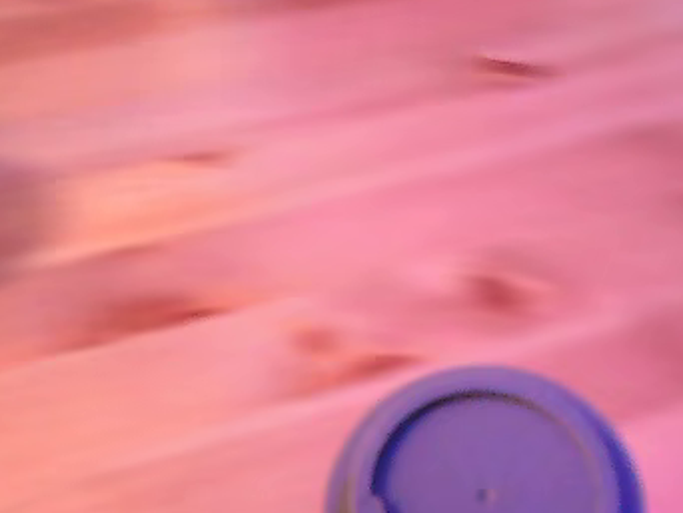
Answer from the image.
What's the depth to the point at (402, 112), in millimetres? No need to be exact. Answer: 401 mm
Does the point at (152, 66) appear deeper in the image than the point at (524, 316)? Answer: yes
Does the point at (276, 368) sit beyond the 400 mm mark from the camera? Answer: no
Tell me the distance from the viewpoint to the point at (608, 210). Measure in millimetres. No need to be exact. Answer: 347 mm
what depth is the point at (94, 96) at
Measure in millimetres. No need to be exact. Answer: 421 mm
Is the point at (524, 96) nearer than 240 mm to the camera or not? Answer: no
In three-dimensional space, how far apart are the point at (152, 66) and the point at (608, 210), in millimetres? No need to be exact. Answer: 220 mm
